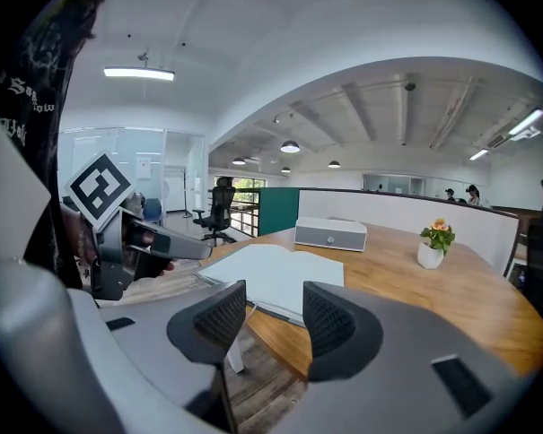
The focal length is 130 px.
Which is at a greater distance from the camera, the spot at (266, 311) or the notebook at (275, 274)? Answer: The notebook at (275, 274)
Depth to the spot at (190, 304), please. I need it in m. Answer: ~0.06 m
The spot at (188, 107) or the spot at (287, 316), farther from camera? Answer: The spot at (188, 107)
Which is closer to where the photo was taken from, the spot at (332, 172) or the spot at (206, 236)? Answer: The spot at (206, 236)
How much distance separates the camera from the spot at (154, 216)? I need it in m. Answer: ~2.32 m
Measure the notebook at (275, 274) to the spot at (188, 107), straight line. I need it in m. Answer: ~4.05 m
